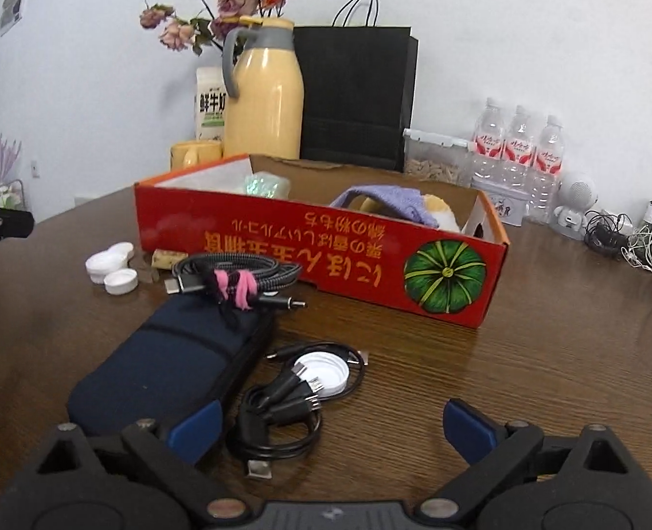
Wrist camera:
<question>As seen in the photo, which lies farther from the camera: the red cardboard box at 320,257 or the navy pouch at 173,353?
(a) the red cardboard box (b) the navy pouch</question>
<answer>(a) the red cardboard box</answer>
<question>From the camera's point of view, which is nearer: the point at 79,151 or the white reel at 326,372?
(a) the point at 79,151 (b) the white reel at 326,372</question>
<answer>(b) the white reel at 326,372</answer>
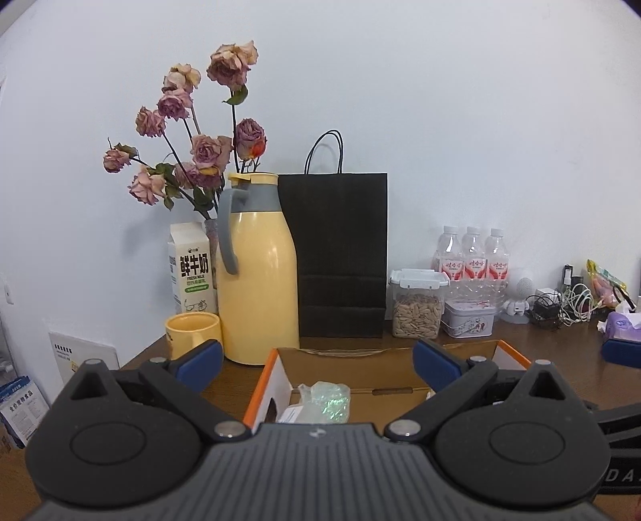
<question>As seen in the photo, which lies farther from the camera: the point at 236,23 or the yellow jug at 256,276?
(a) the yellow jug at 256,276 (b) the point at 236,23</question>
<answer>(b) the point at 236,23</answer>
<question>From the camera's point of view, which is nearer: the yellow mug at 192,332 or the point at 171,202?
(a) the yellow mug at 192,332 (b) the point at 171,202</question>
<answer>(a) the yellow mug at 192,332</answer>
